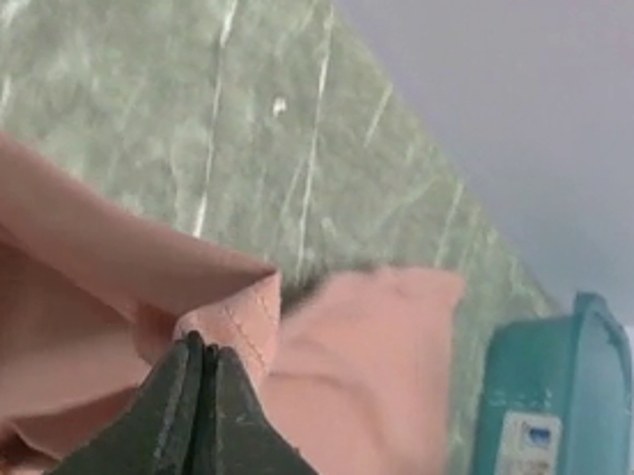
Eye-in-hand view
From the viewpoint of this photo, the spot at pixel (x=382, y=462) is 0.613 metres away.
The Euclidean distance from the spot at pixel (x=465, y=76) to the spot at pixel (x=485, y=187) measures 0.168 metres.
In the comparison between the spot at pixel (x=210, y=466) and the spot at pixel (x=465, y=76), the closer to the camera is the spot at pixel (x=210, y=466).
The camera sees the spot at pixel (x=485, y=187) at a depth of 0.761 metres.
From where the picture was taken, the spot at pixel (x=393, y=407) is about 0.629 metres away.
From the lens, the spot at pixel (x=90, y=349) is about 0.311 metres away.
